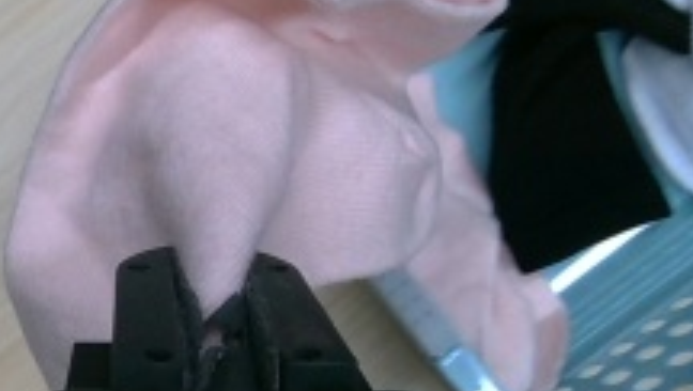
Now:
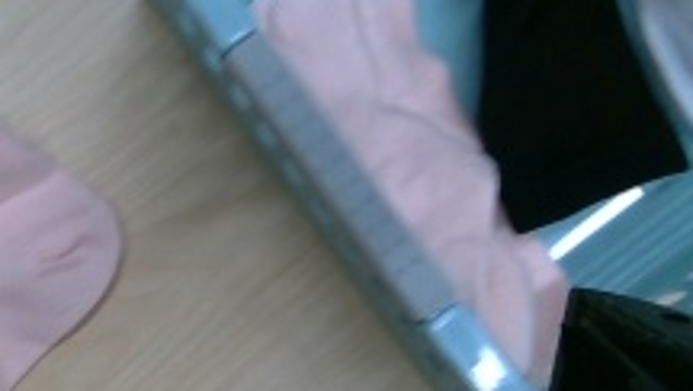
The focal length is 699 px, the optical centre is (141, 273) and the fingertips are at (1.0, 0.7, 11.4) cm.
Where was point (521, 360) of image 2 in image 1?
[521, 382]
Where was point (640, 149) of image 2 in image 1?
[626, 200]
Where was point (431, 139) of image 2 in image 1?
[446, 202]
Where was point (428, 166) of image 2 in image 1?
[443, 225]
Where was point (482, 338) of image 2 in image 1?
[481, 370]
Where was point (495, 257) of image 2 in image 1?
[501, 296]
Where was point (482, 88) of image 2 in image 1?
[492, 152]
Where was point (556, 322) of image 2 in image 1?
[556, 346]
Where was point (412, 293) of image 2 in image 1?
[426, 338]
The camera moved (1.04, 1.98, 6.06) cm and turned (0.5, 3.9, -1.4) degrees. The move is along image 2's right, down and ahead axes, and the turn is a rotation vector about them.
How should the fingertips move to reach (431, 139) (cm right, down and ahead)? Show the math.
Same point in image 1: (446, 202)
Lens distortion: small
Without the rotation = (446, 202) rotated by (-0.5, -3.9, 1.4) degrees = (392, 217)
Parallax in y = 217 − 139 = 78 px
Pixels from centre = 217 − 273 = -56 px
Depth = (focal length × move down − pixels from centre × move ahead) ÷ parallax = (699 × 1.98 − (-56) × 6.06) ÷ 78 = (1384.02 − (-339.36)) ÷ 78 = 1723.38 ÷ 78 = 22.1 cm
Right of the camera = (x − centre x) × depth ÷ focal length = (431 − 141) × 22.1 ÷ 699 = 9.2 cm
Down from the camera = (y − centre y) × depth ÷ focal length = (139 − 273) × 22.1 ÷ 699 = -4.2 cm
From the fingertips = (right, down, depth) − fingertips = (9.2, -4.2, 22.1) − (1.0, 0.7, 11.4) = (8.2, -4.9, 10.7) cm
Between the fingers? no
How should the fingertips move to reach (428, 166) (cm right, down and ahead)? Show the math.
Same point in image 1: (443, 225)
Lens distortion: small
Without the rotation = (443, 225) rotated by (-0.5, -3.9, 1.4) degrees = (389, 239)
Parallax in y = 239 − 166 = 73 px
Pixels from centre = 239 − 273 = -34 px
Depth = (focal length × move down − pixels from centre × move ahead) ÷ parallax = (699 × 1.98 − (-34) × 6.06) ÷ 73 = (1384.02 − (-206.04)) ÷ 73 = 1590.06 ÷ 73 = 21.8 cm
Right of the camera = (x − centre x) × depth ÷ focal length = (428 − 141) × 21.8 ÷ 699 = 9.0 cm
Down from the camera = (y − centre y) × depth ÷ focal length = (166 − 273) × 21.8 ÷ 699 = -3.3 cm
From the fingertips = (right, down, depth) − fingertips = (9.0, -3.3, 21.8) − (1.0, 0.7, 11.4) = (8.0, -4.0, 10.4) cm
Between the fingers? no
